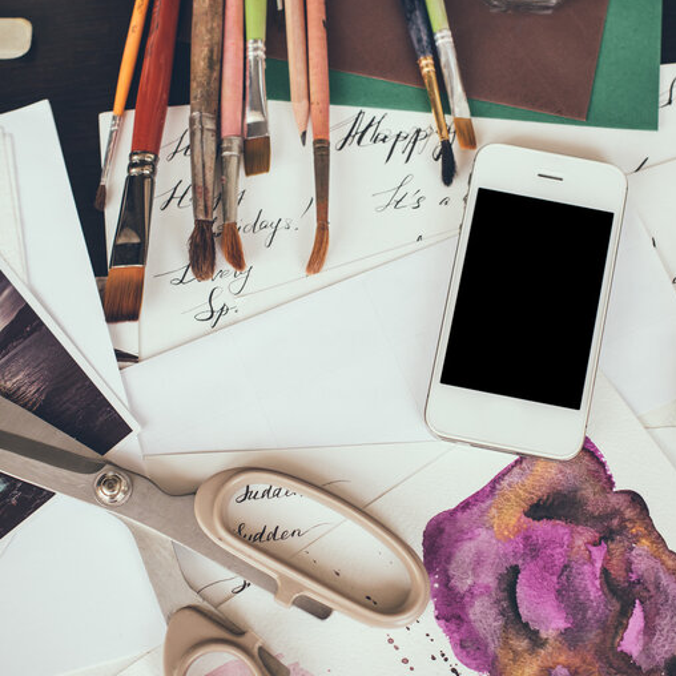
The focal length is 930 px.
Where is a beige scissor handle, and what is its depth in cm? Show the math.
Location: (293, 575)
Endpoints: (197, 490), (426, 604)
Size in the image = sqrt((426 - 197)^2 + (604 - 490)^2) = 256 px
True size: about 9.4 cm
Depth = focal length * true size / size in the image = 930 * 9.4 / 256 = 34.1 cm
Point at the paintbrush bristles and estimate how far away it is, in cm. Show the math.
Location: (202, 250)
Endpoints: (202, 220), (202, 280)
Size in the image = 280 - 220 = 60 px
True size: about 2.3 cm
Depth = focal length * true size / size in the image = 930 * 2.3 / 60 = 35.6 cm
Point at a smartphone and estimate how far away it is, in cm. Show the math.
Location: (526, 304)
Endpoints: (499, 447), (555, 155)
Size in the image = sqrt((555 - 499)^2 + (447 - 155)^2) = 297 px
True size: about 11.4 cm
Depth = focal length * true size / size in the image = 930 * 11.4 / 297 = 35.7 cm
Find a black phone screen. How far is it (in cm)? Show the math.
Location: (528, 300)
Endpoints: (510, 395), (544, 201)
Size in the image = sqrt((544 - 510)^2 + (395 - 201)^2) = 197 px
True size: about 7.5 cm
Depth = focal length * true size / size in the image = 930 * 7.5 / 197 = 35.4 cm
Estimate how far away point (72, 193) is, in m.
0.370
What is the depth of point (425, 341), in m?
0.365
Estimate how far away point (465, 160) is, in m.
0.373
